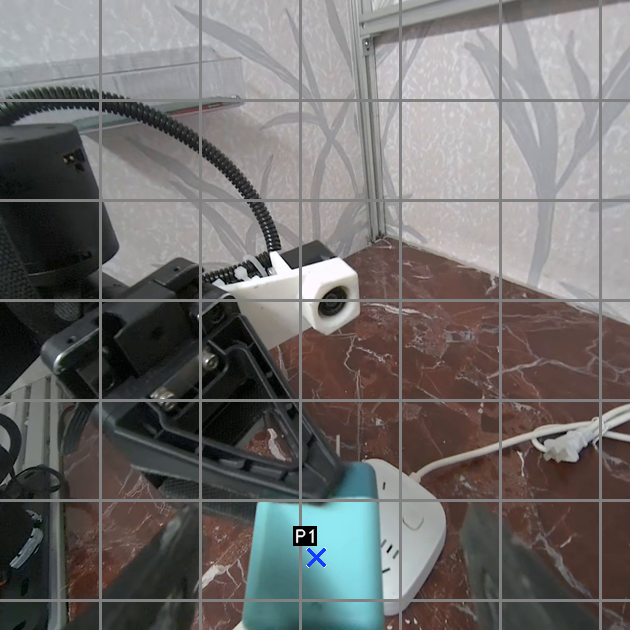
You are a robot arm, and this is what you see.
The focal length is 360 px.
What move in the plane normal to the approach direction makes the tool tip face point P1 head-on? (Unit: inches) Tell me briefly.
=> That's 0.1 inches left and 0.7 inches down.
